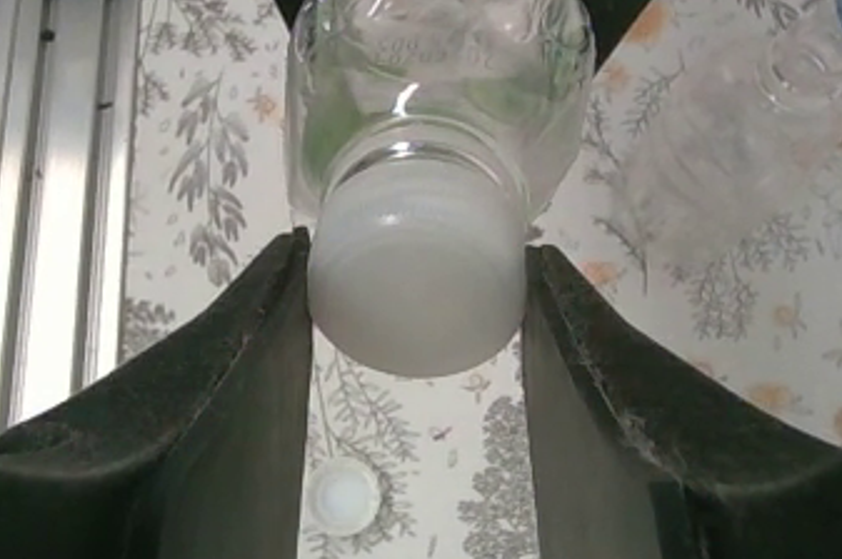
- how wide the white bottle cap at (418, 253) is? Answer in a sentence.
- The span of the white bottle cap at (418, 253) from edge to edge is 3.0 centimeters.
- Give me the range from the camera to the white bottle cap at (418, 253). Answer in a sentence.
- Relative to the camera, the white bottle cap at (418, 253) sits at a depth of 13.6 centimeters.
